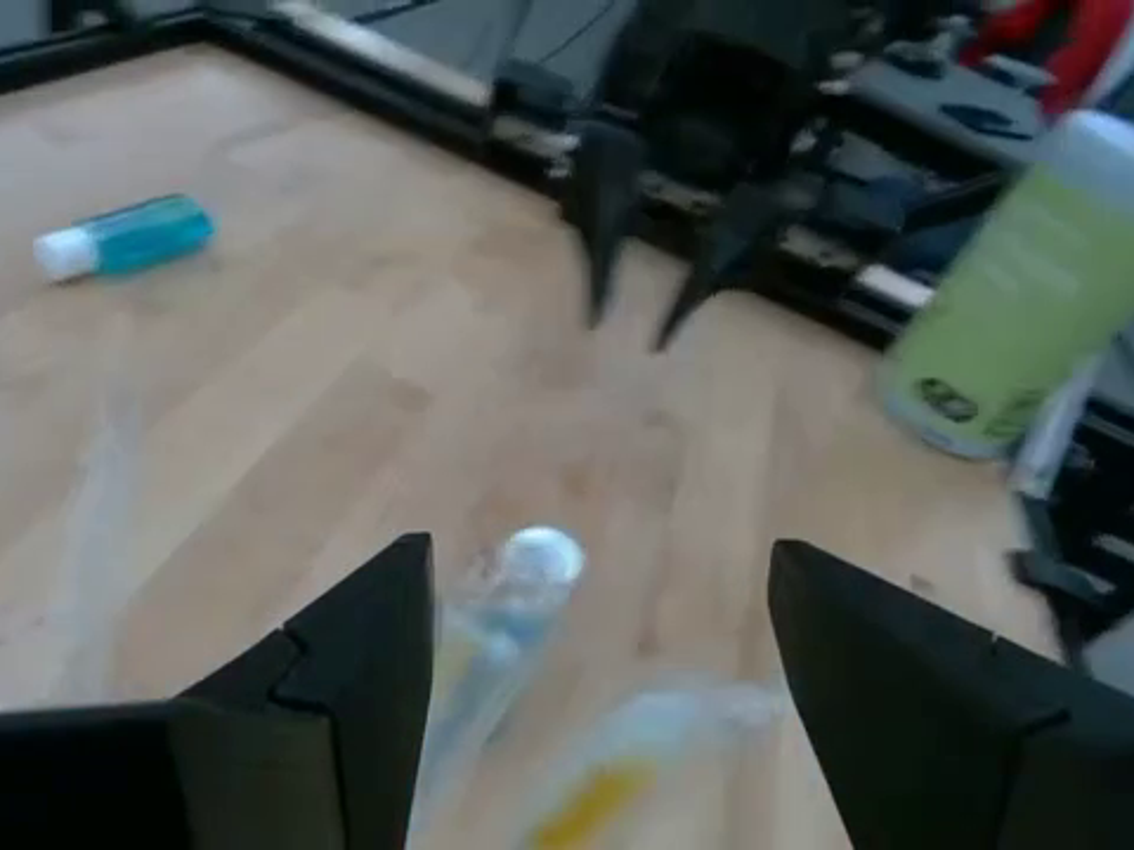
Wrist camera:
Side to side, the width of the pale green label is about 100 millimeters.
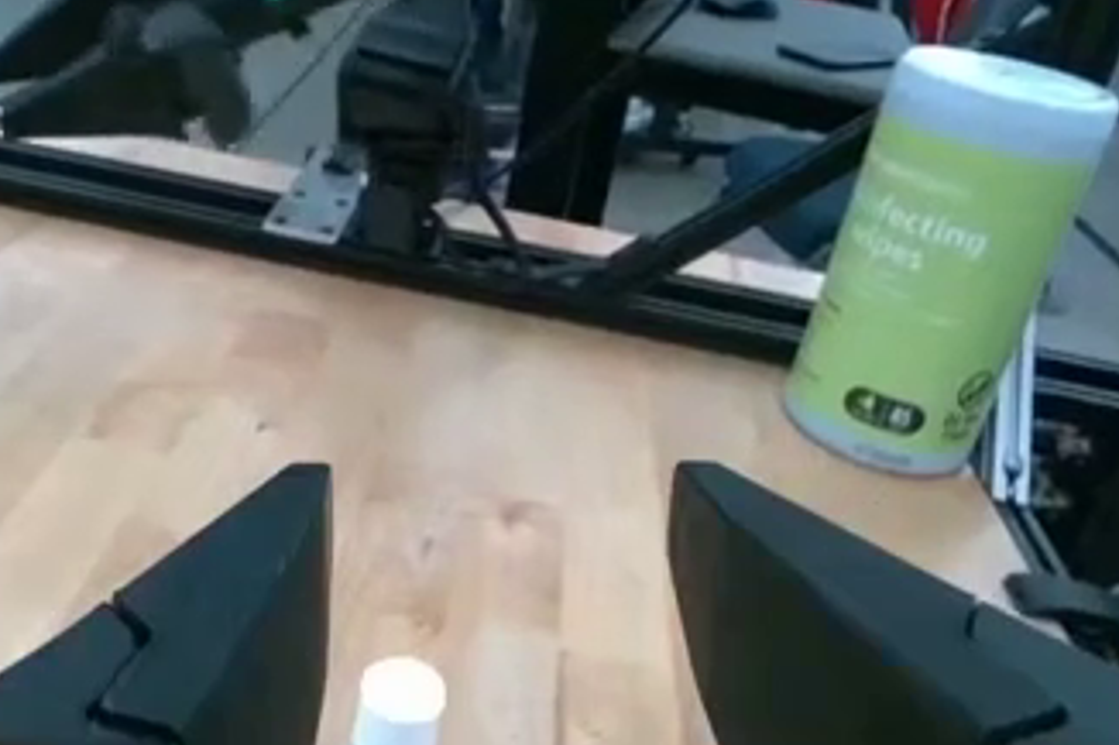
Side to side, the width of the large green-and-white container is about 102 millimeters.
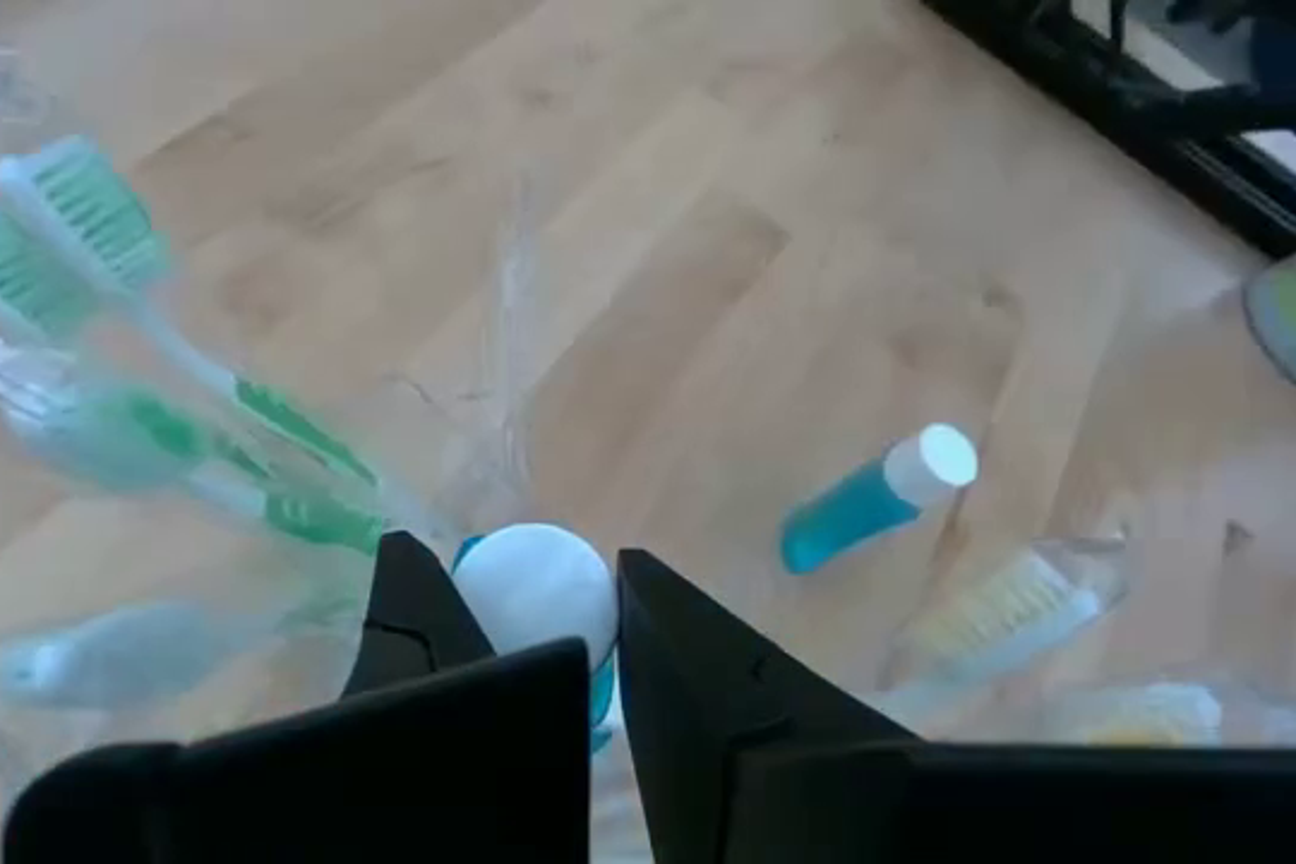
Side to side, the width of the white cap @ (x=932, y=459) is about 29 millimeters.
